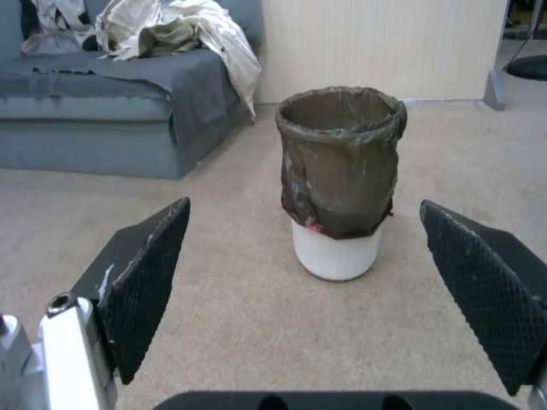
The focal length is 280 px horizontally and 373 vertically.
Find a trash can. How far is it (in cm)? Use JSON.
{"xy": [341, 131], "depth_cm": 42.9}
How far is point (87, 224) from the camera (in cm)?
78.2
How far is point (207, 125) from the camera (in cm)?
101.0
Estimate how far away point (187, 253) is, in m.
0.658
